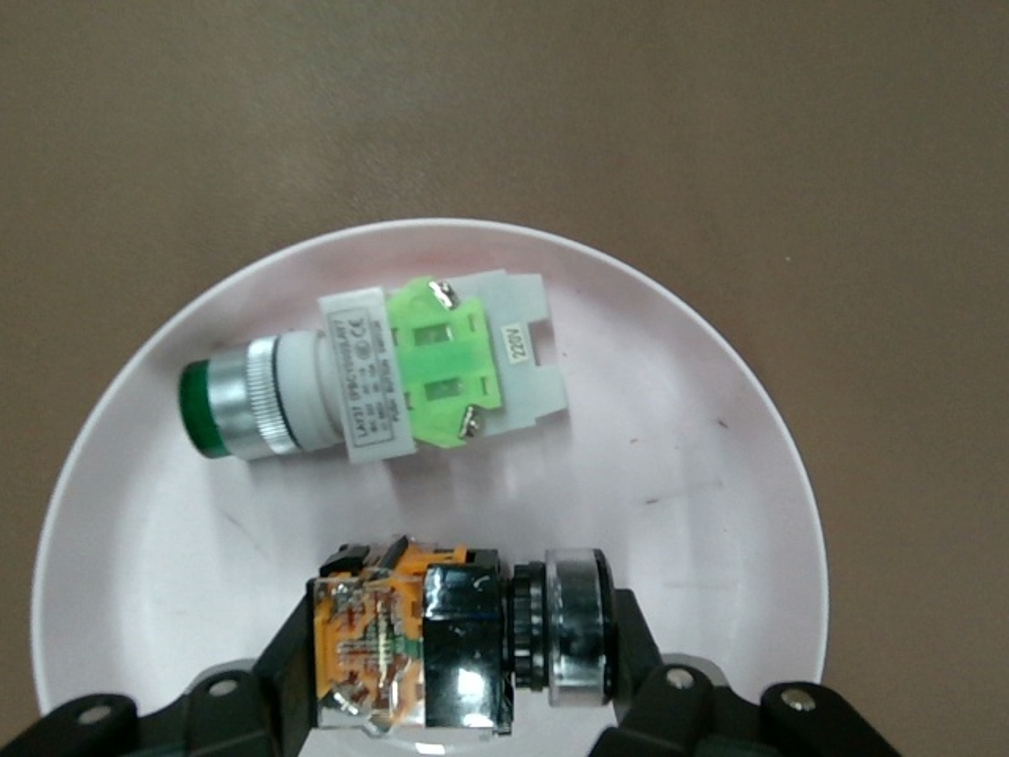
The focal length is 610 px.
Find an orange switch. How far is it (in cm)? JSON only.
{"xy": [448, 630], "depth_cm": 13.1}
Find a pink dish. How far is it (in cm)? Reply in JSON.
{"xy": [743, 475], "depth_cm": 15.8}
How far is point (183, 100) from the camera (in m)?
0.153
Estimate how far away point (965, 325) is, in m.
0.164
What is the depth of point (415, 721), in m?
0.132
